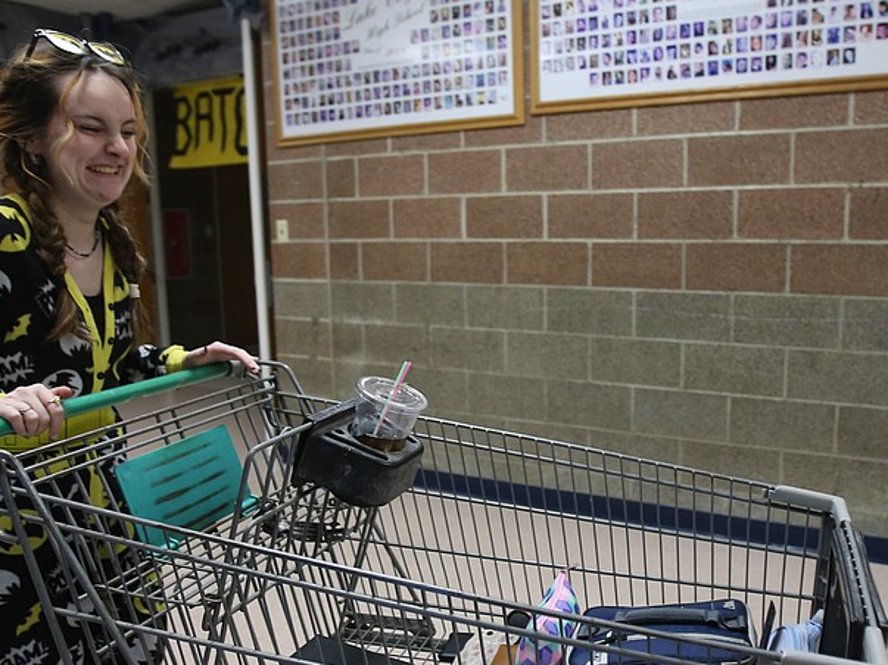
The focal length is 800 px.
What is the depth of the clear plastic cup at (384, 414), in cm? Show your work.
Opposite edges: (353, 404), (427, 404)
Actual size: about 10.7 cm
Size in pixels = 427 - 353 = 74 px
Distance from the camera = focal length * actual size / size in pixels = 800 * 10.7 / 74 = 115.7 cm
